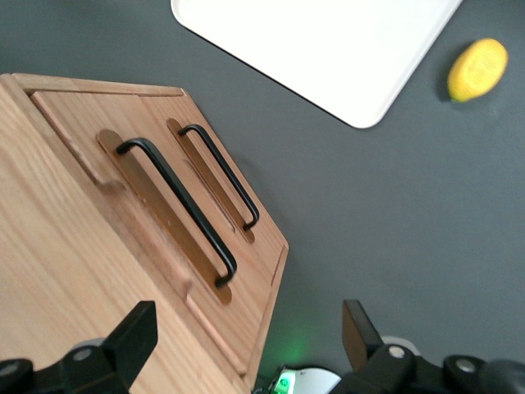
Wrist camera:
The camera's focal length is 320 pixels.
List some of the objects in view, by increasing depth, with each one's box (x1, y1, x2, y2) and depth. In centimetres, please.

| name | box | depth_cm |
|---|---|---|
| wooden cabinet | [0, 75, 288, 392] | 30.9 |
| yellow lemon | [448, 38, 509, 103] | 41.7 |
| white tray | [171, 0, 462, 128] | 47.9 |

